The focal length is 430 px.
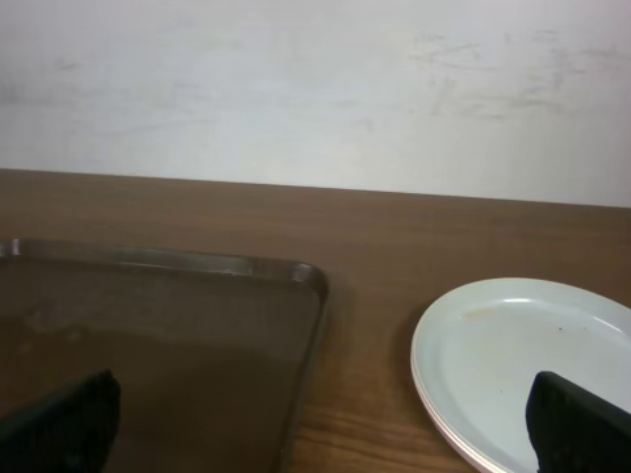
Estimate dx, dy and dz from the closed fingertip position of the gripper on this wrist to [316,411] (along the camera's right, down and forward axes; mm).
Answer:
(0, 86, 199)

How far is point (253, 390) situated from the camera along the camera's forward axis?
0.311 metres

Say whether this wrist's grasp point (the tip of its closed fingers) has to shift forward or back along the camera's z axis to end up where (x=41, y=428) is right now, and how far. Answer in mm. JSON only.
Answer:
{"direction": "back", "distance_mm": 24}

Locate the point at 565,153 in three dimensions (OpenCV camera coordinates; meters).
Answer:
(0.327, -0.109, 0.548)

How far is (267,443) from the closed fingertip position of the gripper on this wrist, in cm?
20.6

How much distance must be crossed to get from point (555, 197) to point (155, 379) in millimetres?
541

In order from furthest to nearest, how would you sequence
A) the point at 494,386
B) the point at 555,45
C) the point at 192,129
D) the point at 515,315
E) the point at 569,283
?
the point at 192,129 → the point at 555,45 → the point at 569,283 → the point at 515,315 → the point at 494,386

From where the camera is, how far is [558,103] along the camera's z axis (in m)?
0.522

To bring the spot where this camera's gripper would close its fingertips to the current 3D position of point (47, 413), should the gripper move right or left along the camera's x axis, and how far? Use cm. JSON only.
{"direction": "left", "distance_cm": 4.7}

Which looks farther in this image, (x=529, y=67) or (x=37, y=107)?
(x=37, y=107)

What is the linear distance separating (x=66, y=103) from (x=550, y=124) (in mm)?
707

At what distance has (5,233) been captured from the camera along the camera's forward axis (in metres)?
0.544

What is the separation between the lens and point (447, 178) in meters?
0.597

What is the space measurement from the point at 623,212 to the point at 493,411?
16.39 inches

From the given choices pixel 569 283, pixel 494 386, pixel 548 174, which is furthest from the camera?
pixel 548 174

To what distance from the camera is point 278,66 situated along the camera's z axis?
57.5cm

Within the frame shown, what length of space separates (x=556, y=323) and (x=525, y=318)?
2.4 centimetres

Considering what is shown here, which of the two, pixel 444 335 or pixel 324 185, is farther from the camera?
pixel 324 185

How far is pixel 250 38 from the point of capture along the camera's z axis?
56.5cm

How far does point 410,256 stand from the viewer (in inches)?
18.43

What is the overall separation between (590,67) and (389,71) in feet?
0.777

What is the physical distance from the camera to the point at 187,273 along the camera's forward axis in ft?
1.470

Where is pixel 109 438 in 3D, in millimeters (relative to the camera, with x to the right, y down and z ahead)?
(-45, 44, 93)

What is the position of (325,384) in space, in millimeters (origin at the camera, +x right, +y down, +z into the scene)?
(7, 109, 315)

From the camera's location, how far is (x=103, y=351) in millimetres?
351

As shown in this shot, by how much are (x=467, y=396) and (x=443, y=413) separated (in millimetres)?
36

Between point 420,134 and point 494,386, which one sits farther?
point 420,134
